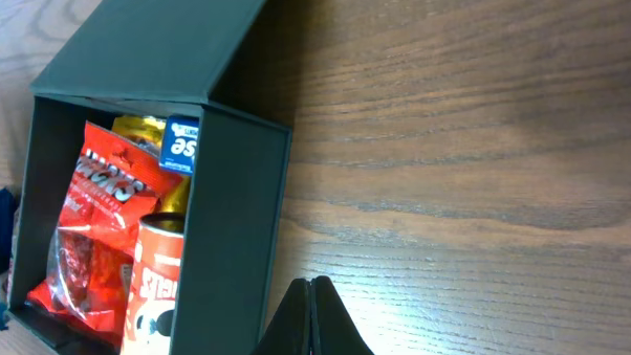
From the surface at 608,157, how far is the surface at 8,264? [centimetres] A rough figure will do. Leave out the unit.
58
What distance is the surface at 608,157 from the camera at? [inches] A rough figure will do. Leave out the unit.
6
